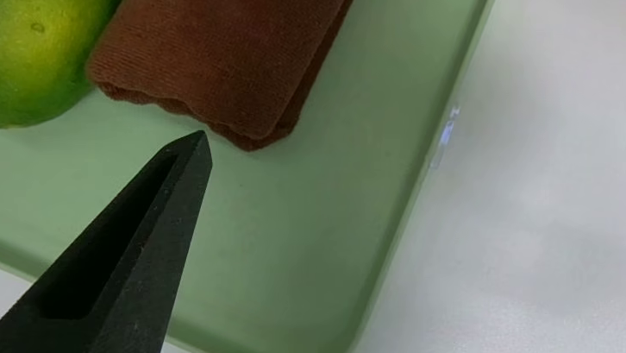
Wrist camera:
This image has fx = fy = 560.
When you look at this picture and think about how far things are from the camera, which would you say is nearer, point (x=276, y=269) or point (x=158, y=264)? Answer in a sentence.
The nearer one is point (x=158, y=264).
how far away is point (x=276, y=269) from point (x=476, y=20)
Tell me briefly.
Straight line: 142 mm.
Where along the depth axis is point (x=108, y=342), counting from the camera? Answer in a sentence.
I'd say 75 mm.
